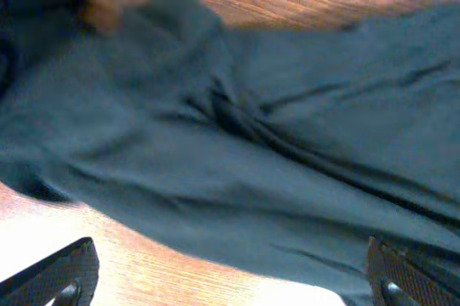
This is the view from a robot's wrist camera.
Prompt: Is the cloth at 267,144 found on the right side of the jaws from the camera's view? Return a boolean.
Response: true

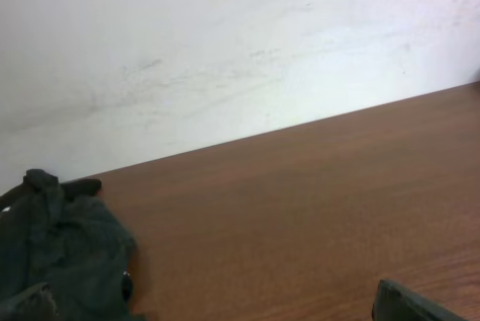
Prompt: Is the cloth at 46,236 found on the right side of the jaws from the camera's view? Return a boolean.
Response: false

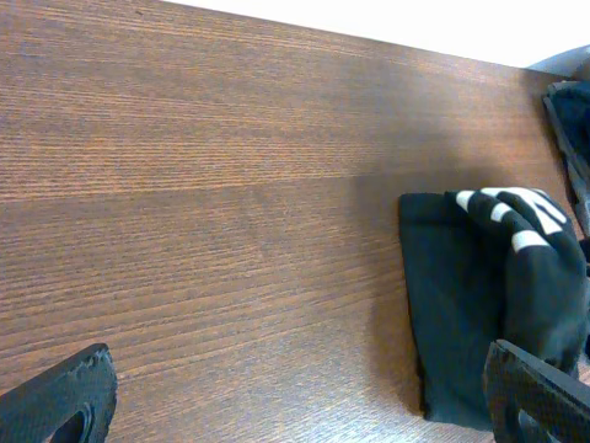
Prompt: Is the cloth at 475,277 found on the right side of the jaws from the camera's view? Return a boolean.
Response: true

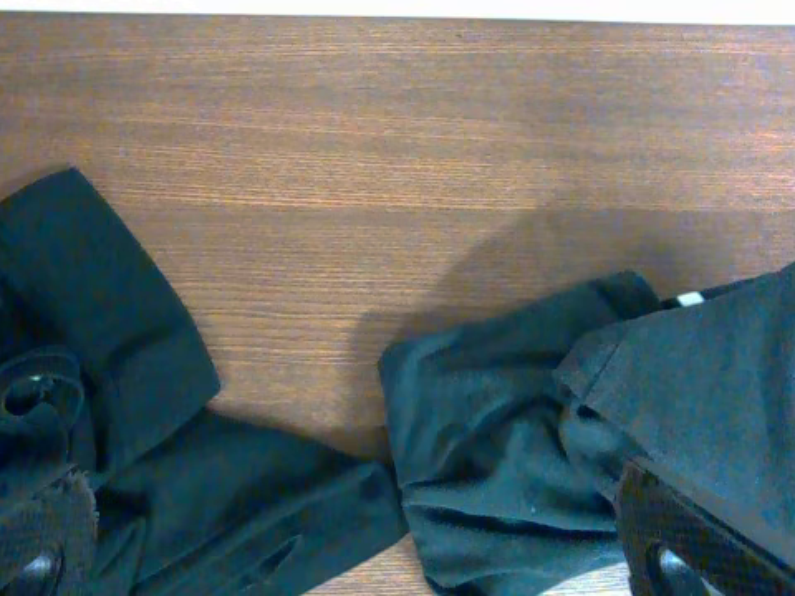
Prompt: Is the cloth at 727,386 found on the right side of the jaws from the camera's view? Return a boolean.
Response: true

